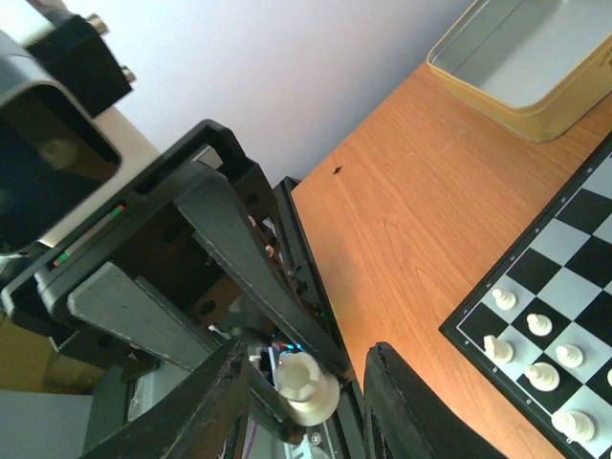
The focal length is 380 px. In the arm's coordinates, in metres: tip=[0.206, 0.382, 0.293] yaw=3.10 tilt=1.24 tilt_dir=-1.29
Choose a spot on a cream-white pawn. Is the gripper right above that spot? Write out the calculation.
Cream-white pawn: pixel (575, 425)
Where the gripper would land: (311, 355)
Offset right in the image ≈ 0.003 m
Offset up in the image ≈ 0.011 m (measured parallel to the ground, though from here the point appears below the landing spot)
Image right, in the arm's axes = (cos(yaw), sin(yaw)) = (cos(3.10), sin(3.10)) = (-0.999, 0.042)
Image up, in the arm's axes = (-sin(yaw), cos(yaw)) = (-0.042, -0.999)
Move = offset right × image right + offset up × image up = 0.003 × (-0.999, 0.042) + 0.011 × (-0.042, -0.999) = (-0.003, -0.011) m
Target = tip + move = (0.206, 0.382) + (-0.003, -0.011) = (0.203, 0.371) m
Length of the move = √((-0.003)² + (-0.011)²) = 0.011 m
Lined up (within 0.02 m)? 0.011 < 0.02, so yes
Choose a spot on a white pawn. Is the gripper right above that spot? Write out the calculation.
White pawn: pixel (540, 325)
Where the gripper would land: (311, 355)
Offset right in the image ≈ 0.005 m
Offset up in the image ≈ 0.079 m
Image right, in the arm's axes = (cos(yaw), sin(yaw)) = (cos(3.10), sin(3.10)) = (-0.999, 0.042)
Image up, in the arm's axes = (-sin(yaw), cos(yaw)) = (-0.042, -0.999)
Move = offset right × image right + offset up × image up = 0.005 × (-0.999, 0.042) + 0.079 × (-0.042, -0.999) = (-0.008, -0.079) m
Target = tip + move = (0.206, 0.382) + (-0.008, -0.079) = (0.198, 0.303) m
Length of the move = √((-0.008)² + (-0.079)²) = 0.079 m
Lined up (within 0.02 m)? 0.079 ≥ 0.02, so no
